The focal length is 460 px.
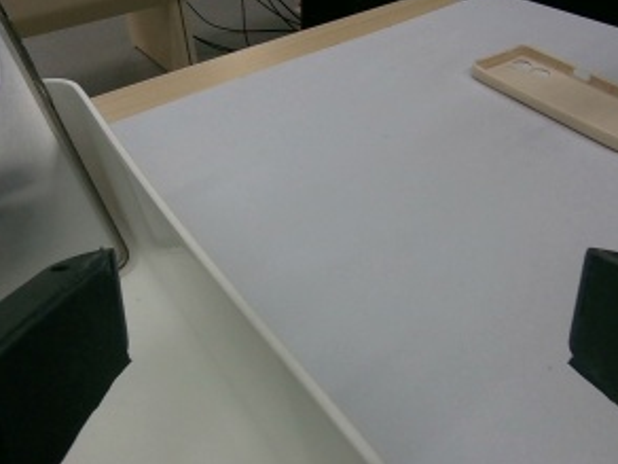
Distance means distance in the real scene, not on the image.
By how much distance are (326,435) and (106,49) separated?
2400mm

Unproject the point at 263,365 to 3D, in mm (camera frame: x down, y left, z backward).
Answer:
(44, 15, -151)

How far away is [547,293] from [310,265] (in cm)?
13.5

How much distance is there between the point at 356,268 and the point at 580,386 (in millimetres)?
127

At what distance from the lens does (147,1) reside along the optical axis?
1.565 meters

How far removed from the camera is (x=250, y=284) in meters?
0.261

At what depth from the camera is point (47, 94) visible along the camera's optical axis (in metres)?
0.238

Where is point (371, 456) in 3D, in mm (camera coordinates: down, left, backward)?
(54, -15, -111)

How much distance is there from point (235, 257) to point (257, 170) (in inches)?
3.42

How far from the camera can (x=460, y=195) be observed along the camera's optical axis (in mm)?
319

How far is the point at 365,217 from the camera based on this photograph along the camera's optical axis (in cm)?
30.2

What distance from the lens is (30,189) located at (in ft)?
0.780

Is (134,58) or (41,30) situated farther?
(134,58)

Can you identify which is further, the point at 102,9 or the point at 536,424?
the point at 102,9

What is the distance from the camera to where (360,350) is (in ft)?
0.760

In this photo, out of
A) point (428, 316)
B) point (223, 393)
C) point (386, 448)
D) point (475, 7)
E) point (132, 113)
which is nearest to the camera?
point (386, 448)

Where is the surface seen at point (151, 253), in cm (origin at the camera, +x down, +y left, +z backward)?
(1.2, 8.7, -25.5)

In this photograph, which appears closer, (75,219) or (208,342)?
(208,342)

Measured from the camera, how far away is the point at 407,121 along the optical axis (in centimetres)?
38.8

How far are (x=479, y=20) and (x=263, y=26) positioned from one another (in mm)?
1831

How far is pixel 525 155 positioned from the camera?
35.3 cm

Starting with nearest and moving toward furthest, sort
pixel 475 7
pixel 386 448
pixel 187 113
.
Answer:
pixel 386 448
pixel 187 113
pixel 475 7

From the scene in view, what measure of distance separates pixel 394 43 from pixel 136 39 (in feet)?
6.261
